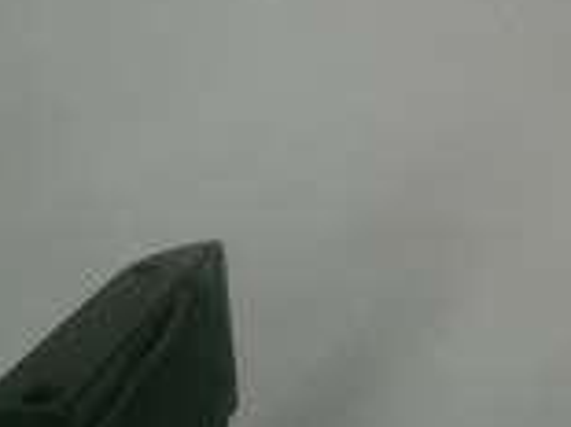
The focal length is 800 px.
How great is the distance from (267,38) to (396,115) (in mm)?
35

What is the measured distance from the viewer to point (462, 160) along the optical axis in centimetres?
18.4

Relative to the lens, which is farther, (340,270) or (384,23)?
(384,23)

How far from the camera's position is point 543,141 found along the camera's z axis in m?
0.189

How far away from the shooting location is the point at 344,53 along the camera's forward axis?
19.3 cm

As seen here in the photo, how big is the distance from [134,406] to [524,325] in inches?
4.39

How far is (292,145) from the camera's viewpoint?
0.180 metres

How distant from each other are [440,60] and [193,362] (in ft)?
0.424

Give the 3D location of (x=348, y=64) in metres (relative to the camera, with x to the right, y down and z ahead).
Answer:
(0.015, -0.035, 0.192)

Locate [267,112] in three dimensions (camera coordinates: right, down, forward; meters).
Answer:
(-0.003, -0.022, 0.183)

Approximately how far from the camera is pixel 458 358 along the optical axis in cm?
16.2

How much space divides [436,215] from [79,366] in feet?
0.377

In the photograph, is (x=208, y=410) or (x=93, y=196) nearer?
(x=208, y=410)

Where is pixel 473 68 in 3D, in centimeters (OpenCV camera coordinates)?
(4.7, -3.6, 19.6)

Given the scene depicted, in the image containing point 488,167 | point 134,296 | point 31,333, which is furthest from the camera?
point 488,167

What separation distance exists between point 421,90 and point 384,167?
0.024 meters

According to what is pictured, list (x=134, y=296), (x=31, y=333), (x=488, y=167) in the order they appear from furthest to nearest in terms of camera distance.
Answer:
(x=488, y=167) → (x=31, y=333) → (x=134, y=296)

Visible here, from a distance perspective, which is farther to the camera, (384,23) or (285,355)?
(384,23)

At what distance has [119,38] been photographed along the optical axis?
0.187 metres

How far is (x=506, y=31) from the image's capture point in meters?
0.202

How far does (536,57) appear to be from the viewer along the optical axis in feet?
0.656

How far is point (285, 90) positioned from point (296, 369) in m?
0.065

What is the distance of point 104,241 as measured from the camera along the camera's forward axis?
6.54 inches
